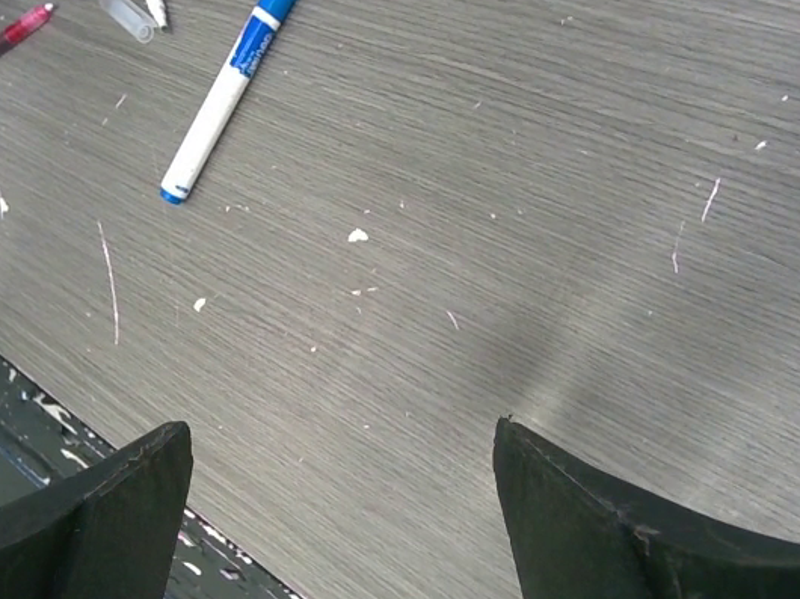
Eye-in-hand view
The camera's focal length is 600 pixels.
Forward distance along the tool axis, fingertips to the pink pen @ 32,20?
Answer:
13.1 inches
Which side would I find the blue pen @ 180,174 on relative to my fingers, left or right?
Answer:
Left
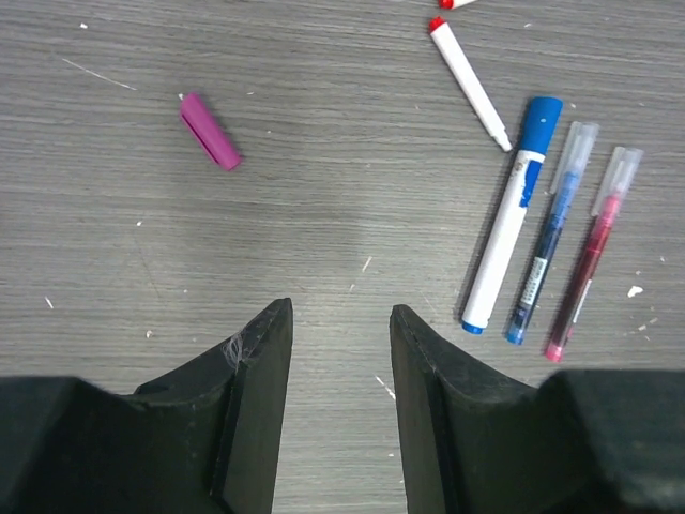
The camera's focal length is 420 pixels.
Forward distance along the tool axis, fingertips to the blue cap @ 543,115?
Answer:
5.1 inches
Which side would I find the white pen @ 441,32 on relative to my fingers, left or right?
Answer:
Right
